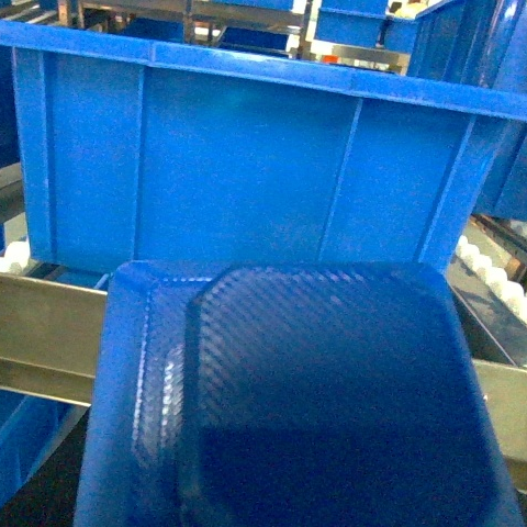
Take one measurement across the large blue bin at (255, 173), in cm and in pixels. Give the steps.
True span ≈ 30.2 cm
Opposite edges: (21, 142), (474, 202)
Span in pixels = √((474 − 21)² + (202 − 142)²) = 457 px
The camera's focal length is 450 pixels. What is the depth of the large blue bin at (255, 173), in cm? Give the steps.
Distance = focal length × true span ÷ span in pixels = 450 × 30.2 ÷ 457 = 29.7 cm
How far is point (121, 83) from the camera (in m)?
0.28
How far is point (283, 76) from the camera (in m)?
0.25
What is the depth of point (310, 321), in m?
0.07
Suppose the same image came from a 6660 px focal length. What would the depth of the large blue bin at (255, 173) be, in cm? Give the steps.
Distance = focal length × true span ÷ span in pixels = 6660 × 30.2 ÷ 457 = 440.1 cm
